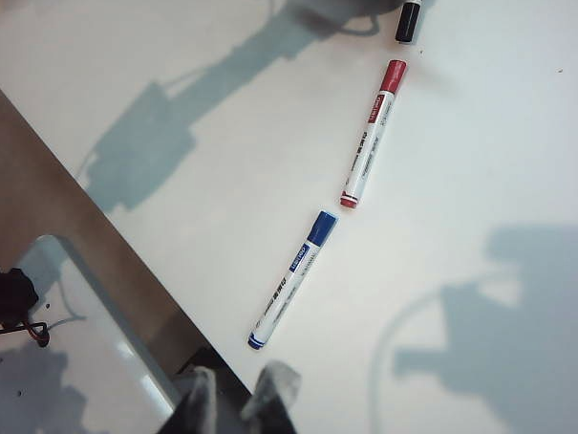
Is the black marker seen at column 411, row 9 less than 500 mm from the gripper's fingertips? True or false?
True
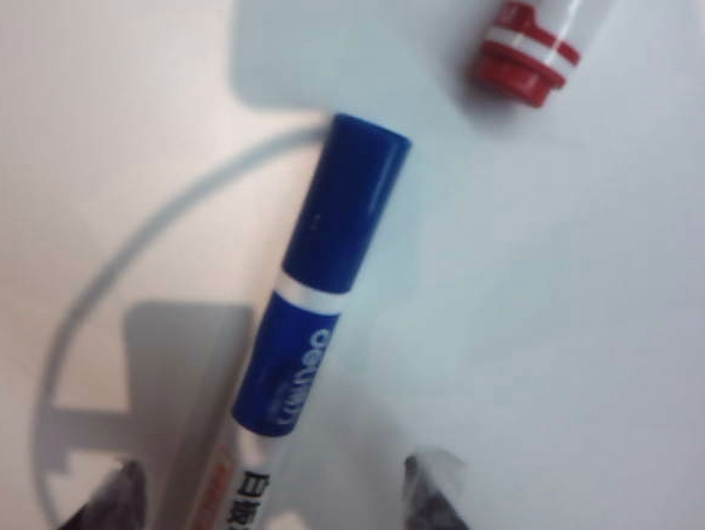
Is the blue marker seen at column 363, row 154 less than 40 mm from the gripper's fingertips? True or false?
False
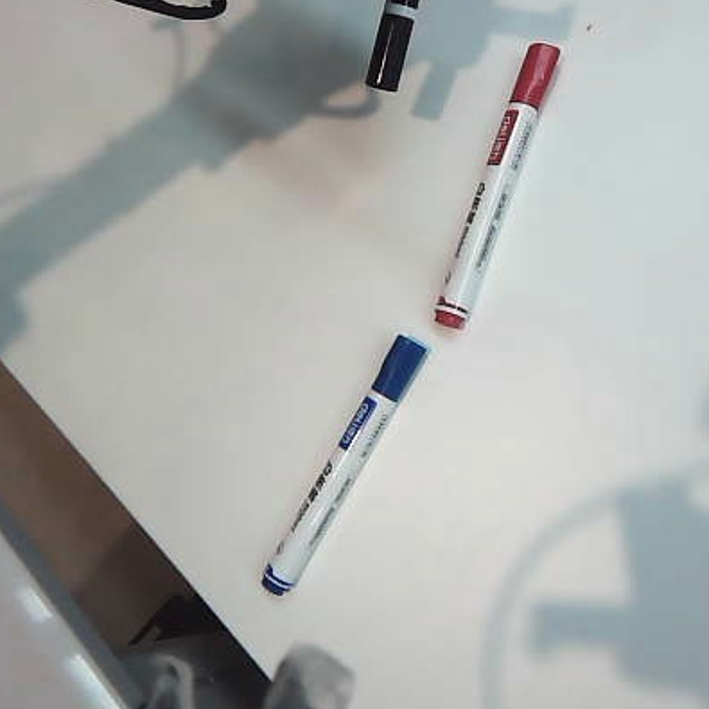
Is the blue marker seen at column 404, row 356 less than 600 mm from the gripper's fingertips? True or false?
True
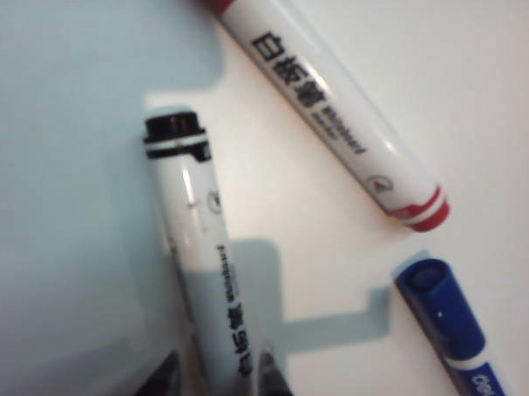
Is the blue marker seen at column 427, row 285 less than 40 mm from the gripper's fingertips? True or false?
False
